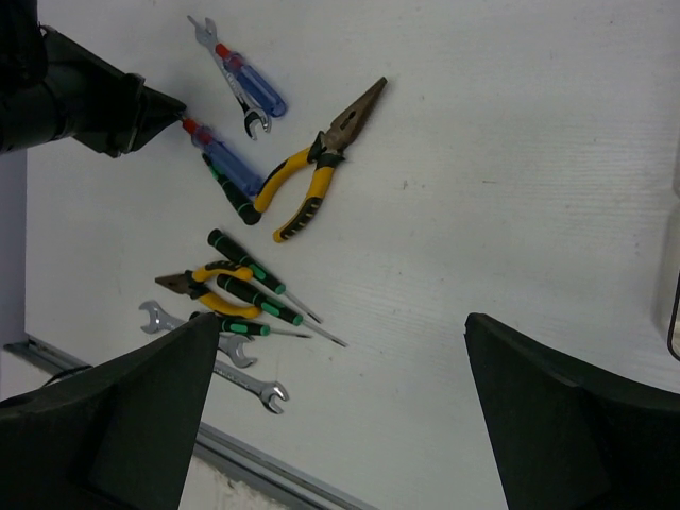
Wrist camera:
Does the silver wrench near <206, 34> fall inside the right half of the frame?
no
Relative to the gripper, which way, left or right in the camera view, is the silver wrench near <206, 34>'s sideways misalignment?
left
